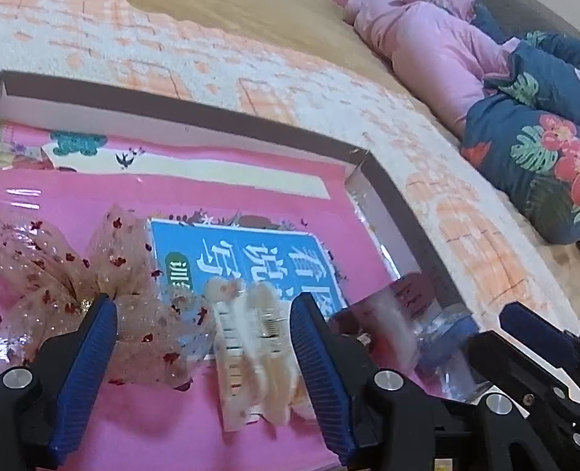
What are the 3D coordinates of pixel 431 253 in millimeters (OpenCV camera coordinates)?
(111, 15, 295)

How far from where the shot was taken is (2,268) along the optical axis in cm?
12.1

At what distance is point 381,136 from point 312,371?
0.43 m

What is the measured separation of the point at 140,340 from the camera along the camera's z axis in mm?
126

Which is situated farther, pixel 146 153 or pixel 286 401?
pixel 146 153

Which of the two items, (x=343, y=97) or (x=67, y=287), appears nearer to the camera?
(x=67, y=287)

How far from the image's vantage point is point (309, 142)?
31.4 cm

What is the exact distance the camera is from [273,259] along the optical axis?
9.45 inches

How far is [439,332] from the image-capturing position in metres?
0.24

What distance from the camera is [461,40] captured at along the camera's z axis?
2.654 feet

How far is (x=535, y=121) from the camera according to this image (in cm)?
65.7

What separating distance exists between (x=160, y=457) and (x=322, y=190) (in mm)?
245

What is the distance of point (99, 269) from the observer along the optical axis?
14.1 centimetres

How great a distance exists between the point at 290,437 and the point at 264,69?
1.320 ft

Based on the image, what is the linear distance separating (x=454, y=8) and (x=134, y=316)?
1.77m

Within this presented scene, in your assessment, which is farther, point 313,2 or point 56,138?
point 313,2

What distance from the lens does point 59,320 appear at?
0.12 metres

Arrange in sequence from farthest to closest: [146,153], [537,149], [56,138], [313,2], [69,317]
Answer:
1. [313,2]
2. [537,149]
3. [146,153]
4. [56,138]
5. [69,317]

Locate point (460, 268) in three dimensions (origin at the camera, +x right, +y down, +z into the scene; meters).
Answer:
(0.174, 0.035, 0.373)

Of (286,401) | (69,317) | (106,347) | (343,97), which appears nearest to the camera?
(106,347)

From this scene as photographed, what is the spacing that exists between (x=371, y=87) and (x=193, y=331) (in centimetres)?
63.2

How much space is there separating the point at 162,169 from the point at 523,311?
0.792 ft

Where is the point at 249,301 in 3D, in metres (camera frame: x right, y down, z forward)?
(-0.017, 0.028, 0.166)
